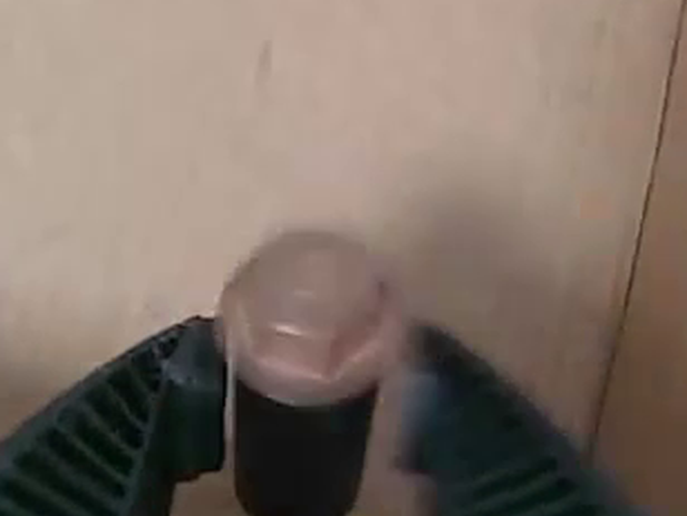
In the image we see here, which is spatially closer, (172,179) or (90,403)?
(90,403)

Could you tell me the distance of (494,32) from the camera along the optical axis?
0.19 m

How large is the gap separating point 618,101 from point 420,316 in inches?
2.27

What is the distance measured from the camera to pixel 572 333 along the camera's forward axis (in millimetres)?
186

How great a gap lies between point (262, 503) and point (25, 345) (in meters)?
0.06

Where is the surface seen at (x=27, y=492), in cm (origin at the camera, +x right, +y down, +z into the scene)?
(-2.9, 2.1, 9.3)

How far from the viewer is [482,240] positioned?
0.18m

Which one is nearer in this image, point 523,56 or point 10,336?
point 10,336

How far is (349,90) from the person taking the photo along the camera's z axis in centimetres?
18.5

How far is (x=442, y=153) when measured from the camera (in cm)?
18.6

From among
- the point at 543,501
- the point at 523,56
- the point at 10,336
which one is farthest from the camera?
the point at 523,56

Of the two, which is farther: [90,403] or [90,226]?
[90,226]

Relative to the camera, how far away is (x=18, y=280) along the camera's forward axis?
17.0 cm

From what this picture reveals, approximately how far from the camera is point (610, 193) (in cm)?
19.1

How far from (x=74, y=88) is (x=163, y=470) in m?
0.09

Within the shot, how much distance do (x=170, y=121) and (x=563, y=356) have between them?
0.271ft

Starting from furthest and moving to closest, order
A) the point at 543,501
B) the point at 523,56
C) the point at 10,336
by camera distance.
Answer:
the point at 523,56 → the point at 10,336 → the point at 543,501

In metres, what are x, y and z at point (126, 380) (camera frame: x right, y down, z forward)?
(-0.024, 0.013, 0.111)

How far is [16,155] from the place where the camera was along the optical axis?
0.564 ft

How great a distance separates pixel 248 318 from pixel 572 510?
0.120 ft

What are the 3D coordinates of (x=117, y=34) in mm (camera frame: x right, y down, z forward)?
(-41, -40, 178)

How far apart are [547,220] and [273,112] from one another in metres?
0.06

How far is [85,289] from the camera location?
171mm
